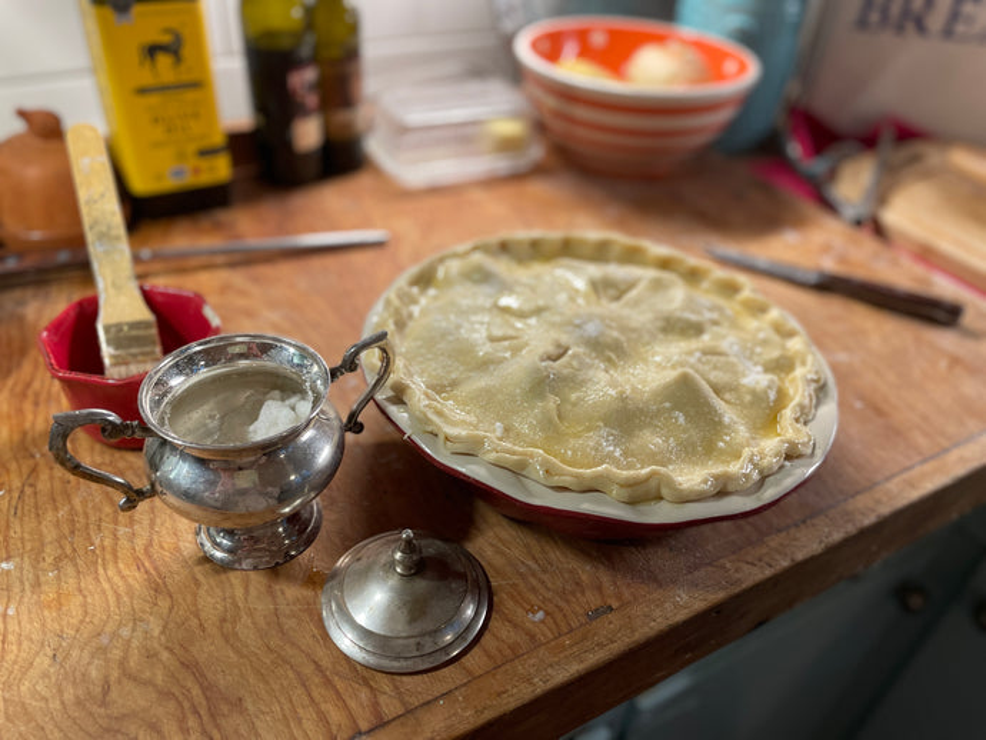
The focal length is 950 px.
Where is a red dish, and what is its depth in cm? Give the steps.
Position in the image: (87, 363)
Opposite edges: (59, 382), (206, 303)
Size in pixels = √((206 − 59)² + (382 − 303)²) = 167 px
True size ≈ 9.6 cm
Distance = focal length × true size ÷ size in pixels = 950 × 9.6 ÷ 167 = 54.6 cm
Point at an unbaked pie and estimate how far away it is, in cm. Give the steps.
Position in the image: (602, 366)
Opposite edges: (375, 319), (812, 409)
Size in pixels = √((812 − 375)² + (409 − 319)²) = 446 px
True size ≈ 25.7 cm
Distance = focal length × true size ÷ size in pixels = 950 × 25.7 ÷ 446 = 54.7 cm
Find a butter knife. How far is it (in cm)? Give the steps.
Position in the image: (849, 286)
Opposite edges: (706, 249), (960, 315)
Size in pixels = √((960 − 706)² + (315 − 249)²) = 262 px
True size ≈ 19.8 cm
Distance = focal length × true size ÷ size in pixels = 950 × 19.8 ÷ 262 = 71.8 cm
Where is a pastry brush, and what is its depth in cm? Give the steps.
Position in the image: (112, 262)
Opposite edges: (80, 125), (135, 373)
Size in pixels = √((135 − 80)² + (373 − 125)²) = 254 px
True size ≈ 14.8 cm
Distance = focal length × true size ÷ size in pixels = 950 × 14.8 ÷ 254 = 55.4 cm
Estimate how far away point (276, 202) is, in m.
0.81
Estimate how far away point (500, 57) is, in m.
1.03
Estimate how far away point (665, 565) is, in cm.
50.1
